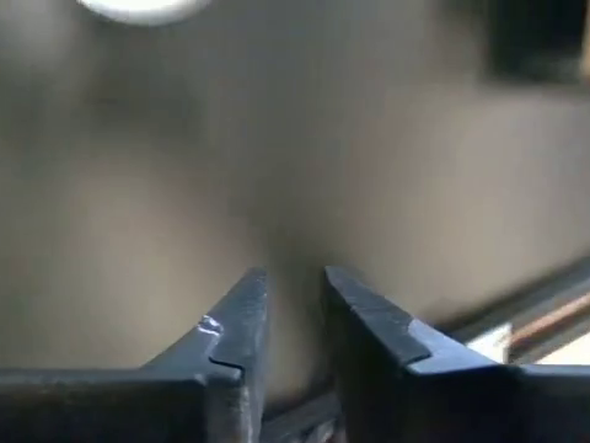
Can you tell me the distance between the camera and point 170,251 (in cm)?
22.0

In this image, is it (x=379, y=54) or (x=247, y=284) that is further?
(x=379, y=54)

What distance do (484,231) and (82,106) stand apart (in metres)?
0.292

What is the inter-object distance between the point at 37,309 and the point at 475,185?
294 mm

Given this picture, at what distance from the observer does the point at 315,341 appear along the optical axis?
287 mm

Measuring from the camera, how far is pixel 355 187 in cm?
25.9

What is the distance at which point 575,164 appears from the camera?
34.3 cm

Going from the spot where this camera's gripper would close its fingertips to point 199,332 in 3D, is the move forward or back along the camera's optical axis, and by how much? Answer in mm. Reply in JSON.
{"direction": "back", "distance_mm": 42}

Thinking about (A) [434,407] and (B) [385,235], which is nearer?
(A) [434,407]

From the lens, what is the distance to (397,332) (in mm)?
70

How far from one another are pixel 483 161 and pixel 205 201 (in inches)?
8.02

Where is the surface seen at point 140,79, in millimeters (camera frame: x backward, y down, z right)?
(-186, -68, -74)

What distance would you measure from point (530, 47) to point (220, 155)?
0.227 m

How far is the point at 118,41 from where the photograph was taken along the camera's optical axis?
0.177 m

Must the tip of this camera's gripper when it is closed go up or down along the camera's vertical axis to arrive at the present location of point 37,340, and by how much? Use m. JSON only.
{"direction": "down", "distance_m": 0.046}

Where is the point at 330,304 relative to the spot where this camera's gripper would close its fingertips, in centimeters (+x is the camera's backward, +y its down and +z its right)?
(1.4, 0.2, 0.6)

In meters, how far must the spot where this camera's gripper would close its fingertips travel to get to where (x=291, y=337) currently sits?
0.179

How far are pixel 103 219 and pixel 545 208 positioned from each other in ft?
1.107

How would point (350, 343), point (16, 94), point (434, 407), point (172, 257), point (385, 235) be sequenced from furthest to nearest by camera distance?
point (385, 235) > point (172, 257) > point (16, 94) > point (350, 343) > point (434, 407)

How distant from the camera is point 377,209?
0.895ft

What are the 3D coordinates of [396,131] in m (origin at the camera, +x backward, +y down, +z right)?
(-0.258, -0.057, 0.064)

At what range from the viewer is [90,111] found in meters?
0.181

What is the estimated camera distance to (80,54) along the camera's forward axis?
172 mm

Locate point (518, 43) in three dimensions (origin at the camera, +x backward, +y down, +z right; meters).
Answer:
(-0.277, -0.119, 0.149)

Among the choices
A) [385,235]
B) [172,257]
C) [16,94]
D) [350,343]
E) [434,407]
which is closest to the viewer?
[434,407]

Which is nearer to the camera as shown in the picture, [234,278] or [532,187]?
[234,278]

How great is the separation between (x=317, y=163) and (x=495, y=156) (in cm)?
14.6
